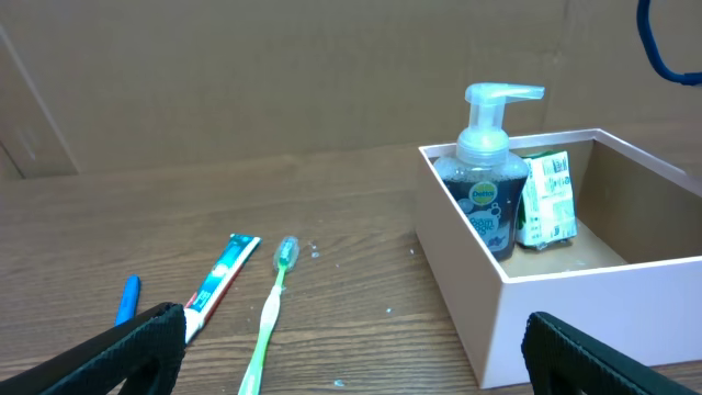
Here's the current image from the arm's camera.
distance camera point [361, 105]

Point [361, 105] sits about 58.3 cm away.

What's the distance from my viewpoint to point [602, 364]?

Estimated at 6.6 cm.

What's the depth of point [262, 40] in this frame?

Roughly 52.1 cm from the viewpoint.

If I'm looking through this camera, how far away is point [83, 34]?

That's 50.3 cm.

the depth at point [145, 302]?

Point [145, 302] sits about 33.5 cm away.

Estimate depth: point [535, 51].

Its depth is about 55.6 cm.

